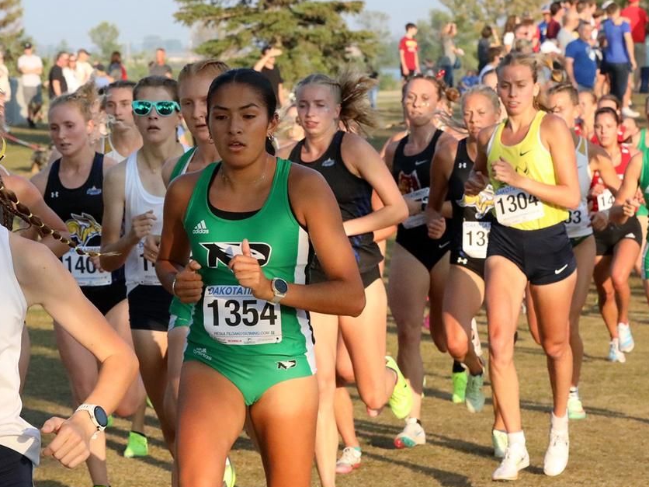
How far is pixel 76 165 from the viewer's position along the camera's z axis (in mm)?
7904

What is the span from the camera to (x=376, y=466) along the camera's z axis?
8.10m

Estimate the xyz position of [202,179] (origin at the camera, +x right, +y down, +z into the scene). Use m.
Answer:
(-0.46, -0.24, 5.02)

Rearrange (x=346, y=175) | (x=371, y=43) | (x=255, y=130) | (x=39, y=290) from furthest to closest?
(x=371, y=43) → (x=346, y=175) → (x=255, y=130) → (x=39, y=290)

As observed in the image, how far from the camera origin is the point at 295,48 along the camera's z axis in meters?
43.1

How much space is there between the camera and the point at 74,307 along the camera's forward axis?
3.68 meters

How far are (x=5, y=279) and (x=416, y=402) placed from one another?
546cm

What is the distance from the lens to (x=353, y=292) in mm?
4801

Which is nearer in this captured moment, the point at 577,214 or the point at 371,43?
the point at 577,214

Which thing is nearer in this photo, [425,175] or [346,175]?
[346,175]

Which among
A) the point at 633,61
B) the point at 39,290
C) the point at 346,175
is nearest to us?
the point at 39,290

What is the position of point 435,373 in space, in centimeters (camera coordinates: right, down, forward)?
(94, 110, 1128)

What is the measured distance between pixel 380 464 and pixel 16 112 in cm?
3097

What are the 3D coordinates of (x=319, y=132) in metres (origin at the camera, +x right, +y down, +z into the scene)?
(-0.03, -0.62, 7.50)

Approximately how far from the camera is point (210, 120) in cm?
495

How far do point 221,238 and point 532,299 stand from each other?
3.41 m

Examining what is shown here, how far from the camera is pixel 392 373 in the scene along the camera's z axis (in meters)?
7.83

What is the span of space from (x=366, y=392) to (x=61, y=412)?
3.02 meters

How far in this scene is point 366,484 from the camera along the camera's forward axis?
766 cm

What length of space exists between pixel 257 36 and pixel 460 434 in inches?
1389

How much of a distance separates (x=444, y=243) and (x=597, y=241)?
2829 mm

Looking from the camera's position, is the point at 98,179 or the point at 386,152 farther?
the point at 386,152

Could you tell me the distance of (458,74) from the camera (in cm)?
3303
